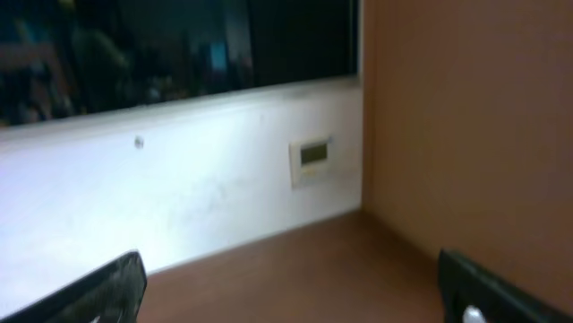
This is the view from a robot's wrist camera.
Query: how far between the surface at (375,23) and the surface at (329,135)
Roughly is fine.
Result: 304 millimetres
Query: Give the 3D distance separating the surface at (102,213) and the surface at (473,301). Roughly is fine.
Result: 709 millimetres
Query: Give the depth of the surface at (329,135) relative to the camera. Roughly is fine.
Result: 784 millimetres
Query: Please report the distance between the lens and the surface at (460,121). Roughly is fine.
Result: 569 millimetres
Query: what depth is the surface at (375,23) at
Roughly is fine.
Result: 729 millimetres
Query: Camera-to-surface at (102,213) range? Roughly is fine.
Result: 624 millimetres
Query: how far away is the surface at (416,228) from the camera in this shot
Roughly is fine.
Result: 742 millimetres
Query: Work out how far the surface at (416,228) is from the surface at (460,121). Roughly is fine.
Result: 304 millimetres
